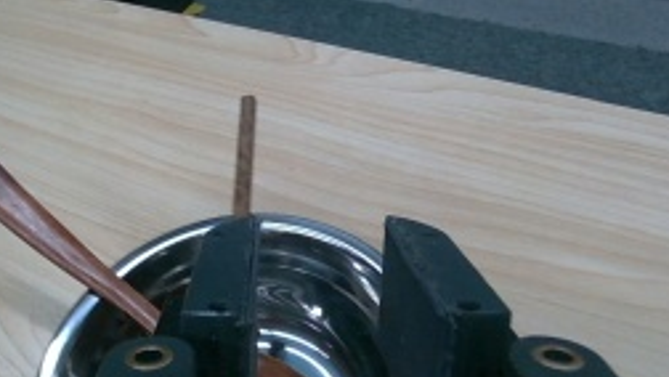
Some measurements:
- What's the spatial distance between the spot at [497, 25] and the wooden spoon located at [43, 234] (cm)? A rough figure will do.
= 133
- What's the spatial distance between the spot at [224, 112] and the spot at [149, 157] (cm)? A rough figure will do.
= 5
- What's the spatial distance between the spot at [513, 25] and the spot at [327, 200] (cm)? A rough figure will do.
= 122
